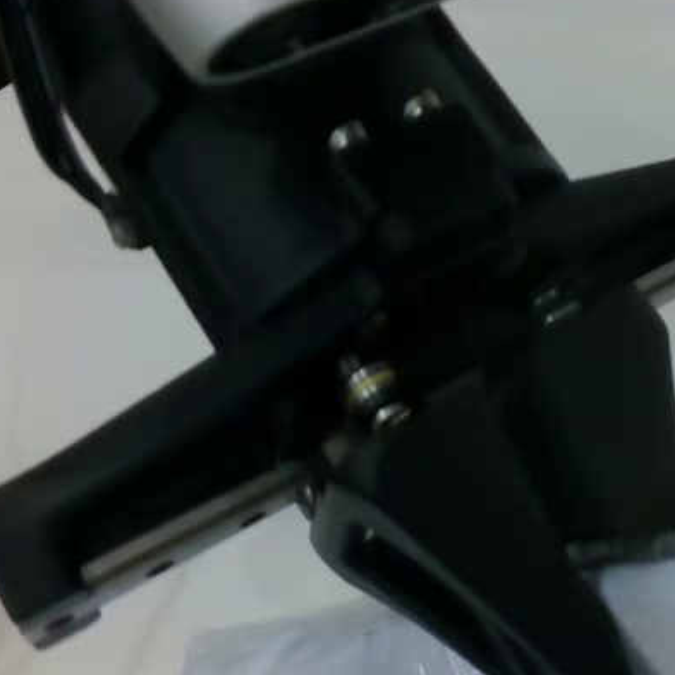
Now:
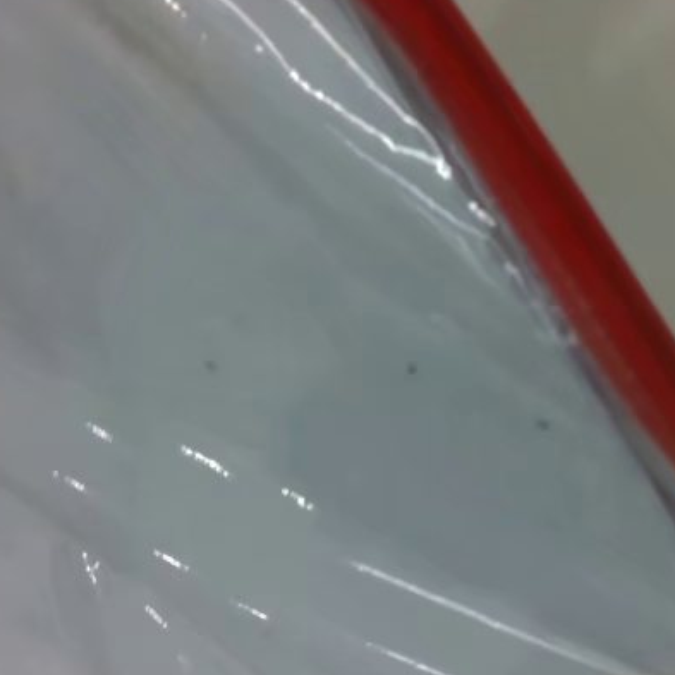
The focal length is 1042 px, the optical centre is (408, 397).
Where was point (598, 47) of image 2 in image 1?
out of view
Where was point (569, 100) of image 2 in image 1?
out of view
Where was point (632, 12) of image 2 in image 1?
out of view
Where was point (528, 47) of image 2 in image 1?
out of view
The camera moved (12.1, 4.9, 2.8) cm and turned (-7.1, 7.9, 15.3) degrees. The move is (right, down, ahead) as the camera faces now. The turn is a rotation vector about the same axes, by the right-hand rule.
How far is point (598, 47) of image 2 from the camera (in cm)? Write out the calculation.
In image 1: out of view, so can't triangulate
Depth by eye ≈ 22.9 cm
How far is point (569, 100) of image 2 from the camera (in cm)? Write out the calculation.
In image 1: out of view, so can't triangulate
Depth by eye ≈ 22.7 cm
